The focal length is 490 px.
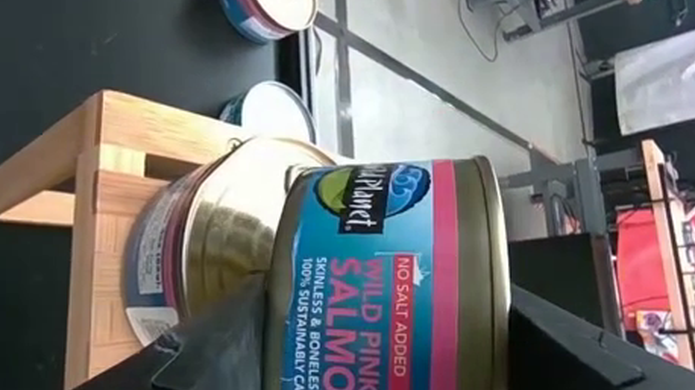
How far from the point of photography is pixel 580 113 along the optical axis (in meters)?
4.88

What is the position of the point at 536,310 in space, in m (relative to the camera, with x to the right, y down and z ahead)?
(0.032, 0.019, 0.083)

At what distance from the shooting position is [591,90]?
4701 millimetres

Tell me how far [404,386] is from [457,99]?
2.85 meters

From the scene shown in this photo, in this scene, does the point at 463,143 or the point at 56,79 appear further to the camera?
the point at 463,143

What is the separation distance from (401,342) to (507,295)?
2.0cm

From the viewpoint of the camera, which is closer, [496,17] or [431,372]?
[431,372]

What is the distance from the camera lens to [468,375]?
0.277 ft

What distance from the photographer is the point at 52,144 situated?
193mm

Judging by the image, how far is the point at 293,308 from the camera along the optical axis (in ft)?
0.30

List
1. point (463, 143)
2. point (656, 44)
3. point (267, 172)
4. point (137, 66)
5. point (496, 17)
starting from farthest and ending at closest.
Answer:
point (656, 44)
point (496, 17)
point (463, 143)
point (137, 66)
point (267, 172)

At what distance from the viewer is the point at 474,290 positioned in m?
0.09

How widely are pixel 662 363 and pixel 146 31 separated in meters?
0.39

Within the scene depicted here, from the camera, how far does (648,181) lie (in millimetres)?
2421

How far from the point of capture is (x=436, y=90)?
2634mm

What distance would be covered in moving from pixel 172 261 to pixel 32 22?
0.879 feet

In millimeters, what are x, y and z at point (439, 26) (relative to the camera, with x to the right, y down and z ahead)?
(509, -935, 2784)

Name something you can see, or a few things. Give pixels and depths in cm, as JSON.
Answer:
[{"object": "blue-and-pink salmon tin", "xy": [387, 320], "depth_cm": 8.7}]
